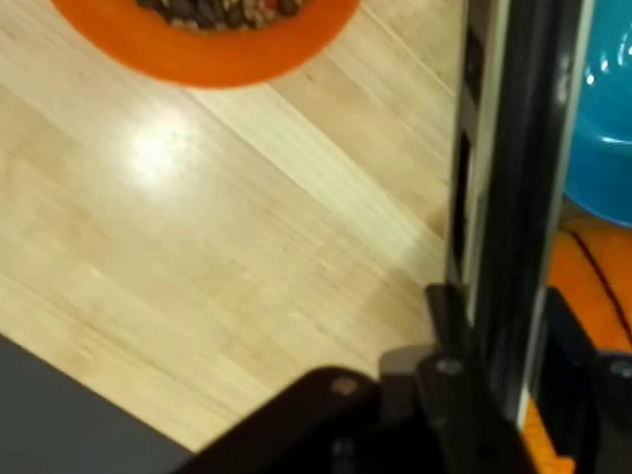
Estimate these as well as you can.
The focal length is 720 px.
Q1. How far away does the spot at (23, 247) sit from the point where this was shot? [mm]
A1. ~359 mm

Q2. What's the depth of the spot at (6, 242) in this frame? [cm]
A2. ~35.8 cm

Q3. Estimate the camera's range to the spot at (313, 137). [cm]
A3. ~31.8 cm

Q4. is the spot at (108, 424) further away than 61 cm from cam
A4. yes

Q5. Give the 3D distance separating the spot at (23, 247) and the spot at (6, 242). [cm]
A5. ~0.8 cm

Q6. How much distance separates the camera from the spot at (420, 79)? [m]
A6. ~0.301 m

